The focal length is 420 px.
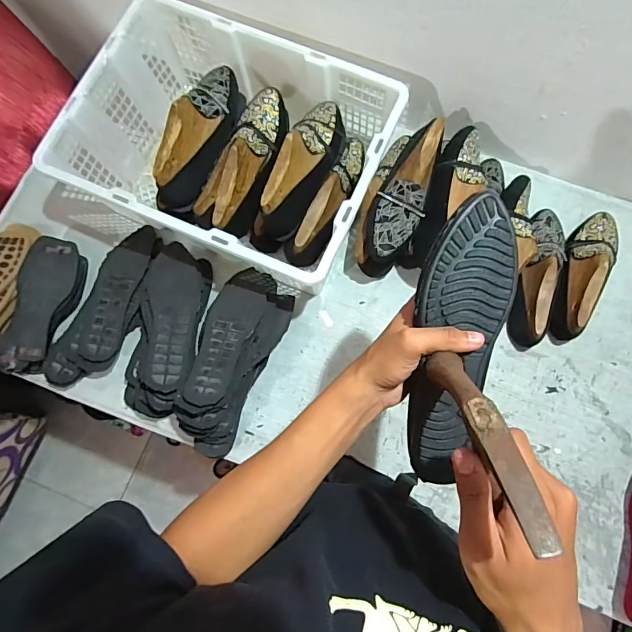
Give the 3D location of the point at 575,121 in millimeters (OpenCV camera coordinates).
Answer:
(408, -303, 648)

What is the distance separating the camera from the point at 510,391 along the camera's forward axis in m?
0.67

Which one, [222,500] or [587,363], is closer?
[222,500]

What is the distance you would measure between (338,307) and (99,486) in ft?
3.78

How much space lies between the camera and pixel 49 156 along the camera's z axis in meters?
0.68

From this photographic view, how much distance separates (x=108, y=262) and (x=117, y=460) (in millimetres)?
934

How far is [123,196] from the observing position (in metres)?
0.64

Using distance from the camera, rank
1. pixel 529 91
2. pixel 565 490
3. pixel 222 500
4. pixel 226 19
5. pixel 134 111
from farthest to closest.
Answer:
pixel 134 111 > pixel 226 19 > pixel 529 91 > pixel 222 500 > pixel 565 490

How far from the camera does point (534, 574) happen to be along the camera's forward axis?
23.2 centimetres

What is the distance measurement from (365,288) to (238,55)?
1.440ft

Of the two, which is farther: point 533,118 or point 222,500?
point 533,118

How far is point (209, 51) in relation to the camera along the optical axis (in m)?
0.76

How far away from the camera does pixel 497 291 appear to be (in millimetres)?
338

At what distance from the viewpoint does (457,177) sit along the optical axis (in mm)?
653

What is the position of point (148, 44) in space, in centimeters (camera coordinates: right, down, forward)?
(-27.9, -45.6, 76.5)

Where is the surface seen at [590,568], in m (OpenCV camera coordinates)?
(0.417, 0.384, 0.583)

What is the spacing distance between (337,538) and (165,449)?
1.23m

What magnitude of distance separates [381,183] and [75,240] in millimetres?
560

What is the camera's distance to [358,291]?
2.434 ft

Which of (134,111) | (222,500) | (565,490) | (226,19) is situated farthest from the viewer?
(134,111)

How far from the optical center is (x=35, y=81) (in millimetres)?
907

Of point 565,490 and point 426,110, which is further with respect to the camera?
point 426,110

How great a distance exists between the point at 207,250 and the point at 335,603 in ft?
2.12
